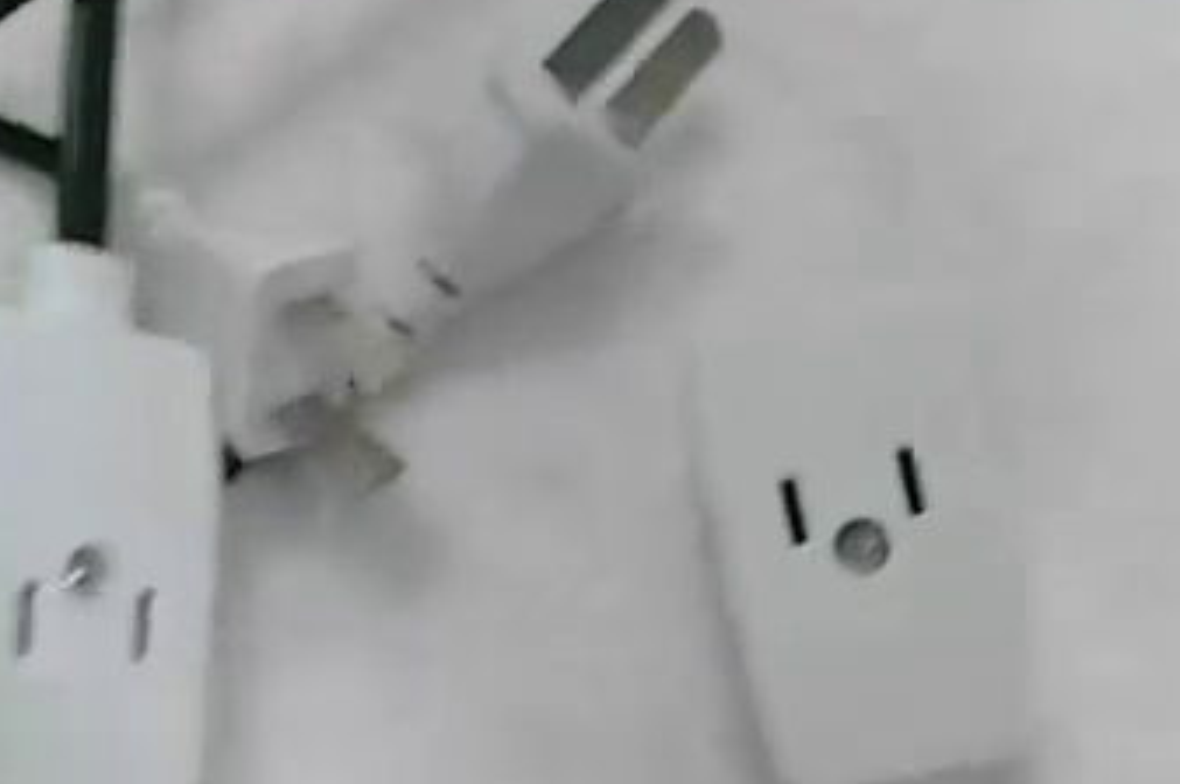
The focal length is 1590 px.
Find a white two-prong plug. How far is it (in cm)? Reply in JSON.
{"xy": [313, 323], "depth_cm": 16.9}
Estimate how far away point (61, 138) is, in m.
0.17
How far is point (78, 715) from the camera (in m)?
0.16
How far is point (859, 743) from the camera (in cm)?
16.4
